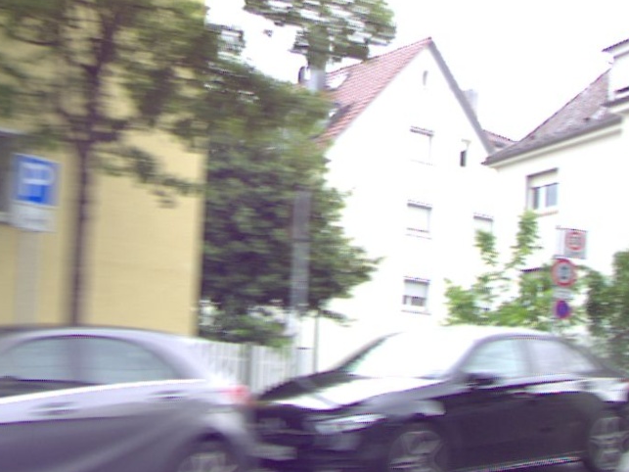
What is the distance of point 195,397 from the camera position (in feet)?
22.7

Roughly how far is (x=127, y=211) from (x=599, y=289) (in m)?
13.8

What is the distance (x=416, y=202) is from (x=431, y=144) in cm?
235

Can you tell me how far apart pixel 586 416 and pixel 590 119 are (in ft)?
64.7

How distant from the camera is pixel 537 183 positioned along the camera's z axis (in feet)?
102

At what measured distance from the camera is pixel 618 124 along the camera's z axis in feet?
86.1

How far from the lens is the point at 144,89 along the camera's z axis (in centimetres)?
1033

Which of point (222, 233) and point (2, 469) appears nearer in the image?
point (2, 469)

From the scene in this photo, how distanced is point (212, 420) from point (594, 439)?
4867mm

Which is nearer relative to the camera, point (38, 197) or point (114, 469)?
point (114, 469)

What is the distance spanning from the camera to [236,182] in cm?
1543

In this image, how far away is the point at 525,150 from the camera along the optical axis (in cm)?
3134

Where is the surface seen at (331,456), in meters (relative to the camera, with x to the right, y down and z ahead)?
(0.13, 1.76, 8.06)

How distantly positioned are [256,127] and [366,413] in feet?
13.3

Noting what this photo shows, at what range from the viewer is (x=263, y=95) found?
1065 centimetres

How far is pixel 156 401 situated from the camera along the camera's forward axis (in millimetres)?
6591

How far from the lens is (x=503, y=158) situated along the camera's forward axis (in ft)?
106

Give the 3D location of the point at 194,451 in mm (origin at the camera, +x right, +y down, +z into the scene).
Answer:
(-865, 1493, 6832)

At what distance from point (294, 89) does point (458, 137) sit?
3190cm

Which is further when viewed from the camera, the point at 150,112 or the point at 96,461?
the point at 150,112

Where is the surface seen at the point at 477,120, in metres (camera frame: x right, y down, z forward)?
(6.38, -4.39, 41.37)

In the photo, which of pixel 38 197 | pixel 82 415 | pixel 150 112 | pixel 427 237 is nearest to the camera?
pixel 82 415

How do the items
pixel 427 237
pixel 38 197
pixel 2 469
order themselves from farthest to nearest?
pixel 427 237 > pixel 38 197 > pixel 2 469
